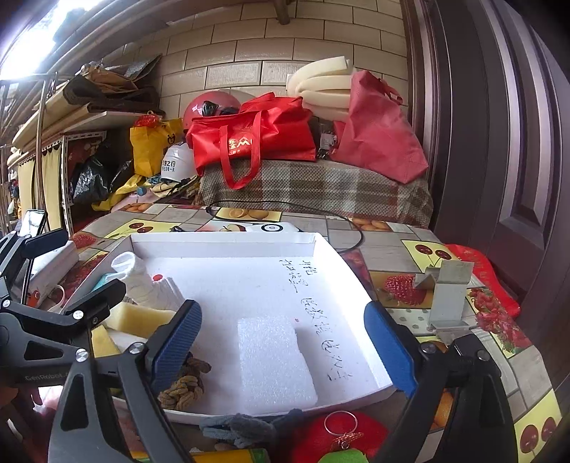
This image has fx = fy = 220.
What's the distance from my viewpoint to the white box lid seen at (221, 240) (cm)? Approximately 31.1 cm.
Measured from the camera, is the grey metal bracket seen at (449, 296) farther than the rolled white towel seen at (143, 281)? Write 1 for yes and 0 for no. 1
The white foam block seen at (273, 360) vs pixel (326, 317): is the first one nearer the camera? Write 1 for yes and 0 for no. 1
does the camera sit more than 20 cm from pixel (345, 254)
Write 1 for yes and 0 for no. 1
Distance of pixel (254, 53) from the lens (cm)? Depth: 72.7 cm.
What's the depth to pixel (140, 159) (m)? Somewhere near 0.719 m.
